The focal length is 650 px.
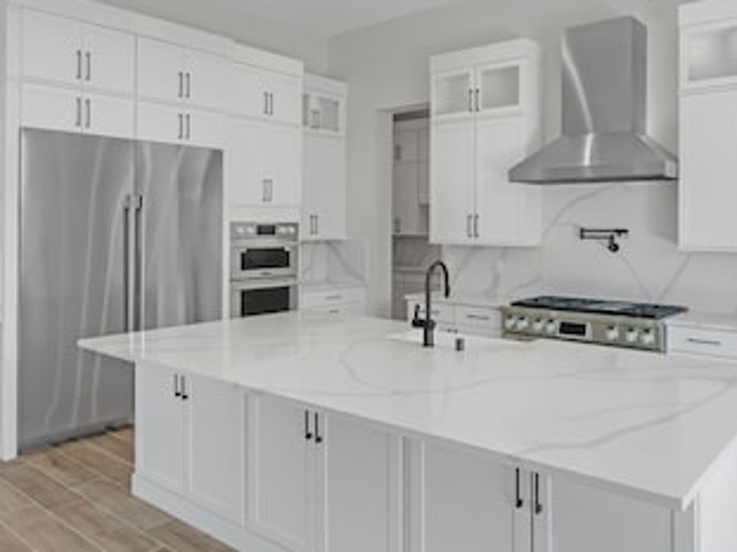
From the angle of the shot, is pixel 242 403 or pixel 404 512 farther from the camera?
pixel 242 403

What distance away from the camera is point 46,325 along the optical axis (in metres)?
4.16

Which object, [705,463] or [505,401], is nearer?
[705,463]

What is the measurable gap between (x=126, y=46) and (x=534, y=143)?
9.62 ft

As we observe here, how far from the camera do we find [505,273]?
17.1ft

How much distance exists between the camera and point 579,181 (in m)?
4.22

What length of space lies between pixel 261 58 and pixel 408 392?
13.3 feet

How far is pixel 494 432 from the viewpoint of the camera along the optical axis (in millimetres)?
1693

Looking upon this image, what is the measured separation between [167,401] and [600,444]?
219 centimetres

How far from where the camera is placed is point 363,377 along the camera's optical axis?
7.60 ft

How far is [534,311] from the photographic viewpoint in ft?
13.8

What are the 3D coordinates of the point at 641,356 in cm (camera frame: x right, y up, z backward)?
(111, -32, -258)

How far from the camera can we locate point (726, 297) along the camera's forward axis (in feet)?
13.2

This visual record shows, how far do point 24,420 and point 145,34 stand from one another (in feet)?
8.46

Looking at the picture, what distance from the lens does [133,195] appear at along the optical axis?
14.7 feet

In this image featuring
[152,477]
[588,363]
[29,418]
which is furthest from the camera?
[29,418]

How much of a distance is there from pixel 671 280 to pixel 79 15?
4.21 meters

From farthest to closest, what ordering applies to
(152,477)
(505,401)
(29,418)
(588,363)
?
(29,418) > (152,477) > (588,363) > (505,401)

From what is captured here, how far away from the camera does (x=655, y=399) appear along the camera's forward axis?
1.97m

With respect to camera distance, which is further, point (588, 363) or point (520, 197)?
point (520, 197)

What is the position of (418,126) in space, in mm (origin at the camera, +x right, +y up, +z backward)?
(563, 1633, -6909)

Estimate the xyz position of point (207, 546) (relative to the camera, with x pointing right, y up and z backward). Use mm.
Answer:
(-659, -1122, -2919)

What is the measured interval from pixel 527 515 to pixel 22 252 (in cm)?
340
